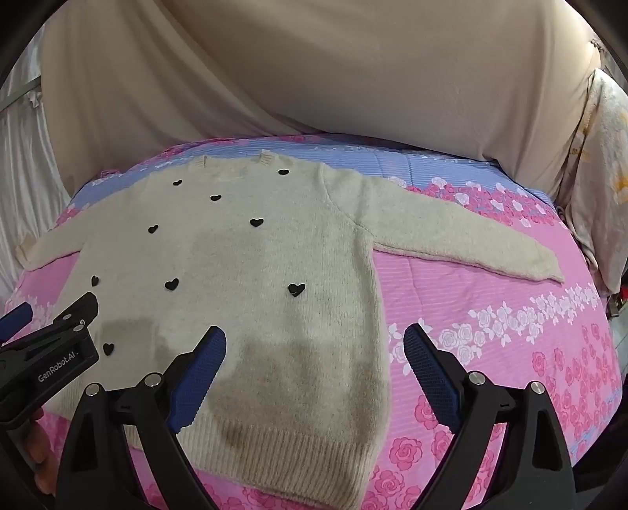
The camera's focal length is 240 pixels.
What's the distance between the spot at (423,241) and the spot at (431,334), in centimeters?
Just about 13.8 cm.

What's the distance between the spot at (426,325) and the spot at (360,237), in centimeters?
Just about 14.1 cm.

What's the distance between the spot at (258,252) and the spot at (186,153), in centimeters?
Just about 47.4 cm.

